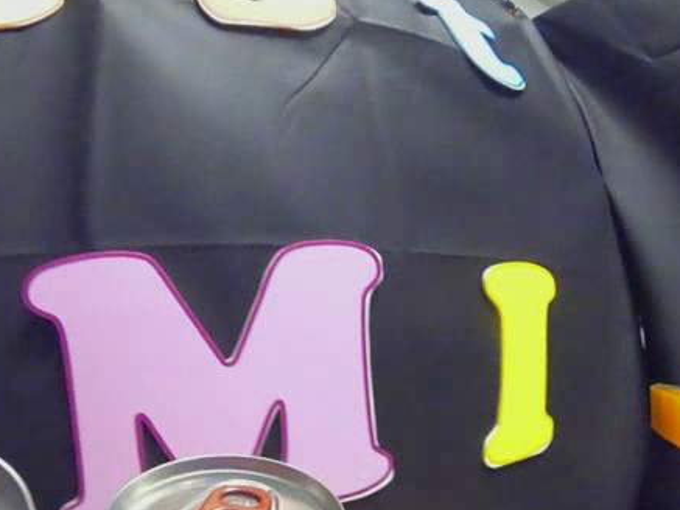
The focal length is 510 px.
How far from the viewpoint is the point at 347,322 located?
0.511 meters

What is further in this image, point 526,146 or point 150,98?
point 526,146

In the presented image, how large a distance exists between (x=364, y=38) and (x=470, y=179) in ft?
0.856

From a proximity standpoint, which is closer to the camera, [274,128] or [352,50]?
[274,128]

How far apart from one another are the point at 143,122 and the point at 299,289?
25.5 cm

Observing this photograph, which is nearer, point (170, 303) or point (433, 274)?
point (170, 303)

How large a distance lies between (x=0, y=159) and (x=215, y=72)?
0.255 meters

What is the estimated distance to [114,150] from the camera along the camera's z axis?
45.3 centimetres

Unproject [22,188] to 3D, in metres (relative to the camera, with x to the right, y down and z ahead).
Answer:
(-0.292, -0.088, 0.403)

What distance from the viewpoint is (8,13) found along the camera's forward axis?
1.441ft

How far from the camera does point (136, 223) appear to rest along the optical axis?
445 millimetres

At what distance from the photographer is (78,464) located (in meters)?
0.366

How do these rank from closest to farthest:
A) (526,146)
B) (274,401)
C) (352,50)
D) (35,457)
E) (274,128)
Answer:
(35,457)
(274,401)
(274,128)
(352,50)
(526,146)

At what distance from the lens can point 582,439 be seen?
665 mm

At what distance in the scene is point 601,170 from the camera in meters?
0.824

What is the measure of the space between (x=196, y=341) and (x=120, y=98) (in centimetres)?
30.2

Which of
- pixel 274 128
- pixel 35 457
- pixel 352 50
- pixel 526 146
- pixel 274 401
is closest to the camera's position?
pixel 35 457

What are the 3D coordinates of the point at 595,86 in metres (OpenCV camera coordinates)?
(0.546, -0.429, 0.893)

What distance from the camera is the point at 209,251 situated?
0.469 meters

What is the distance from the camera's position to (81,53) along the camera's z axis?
46.2 centimetres

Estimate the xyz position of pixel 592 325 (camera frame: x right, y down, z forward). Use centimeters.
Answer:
(40.0, 9.8, 70.5)

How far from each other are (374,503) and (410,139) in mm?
497

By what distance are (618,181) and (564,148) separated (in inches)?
5.78
